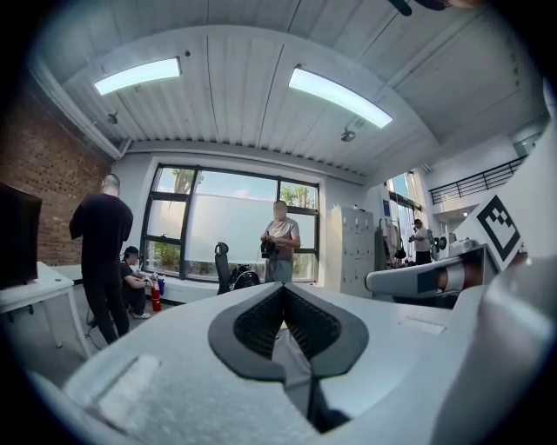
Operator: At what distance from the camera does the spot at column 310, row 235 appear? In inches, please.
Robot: 104.6 in
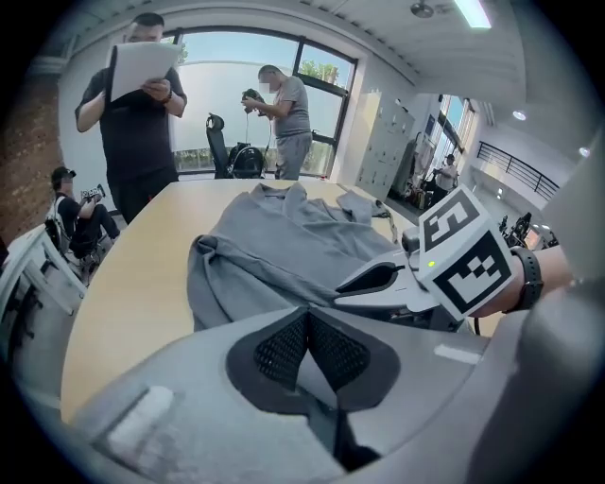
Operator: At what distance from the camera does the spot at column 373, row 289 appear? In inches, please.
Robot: 5.7 in
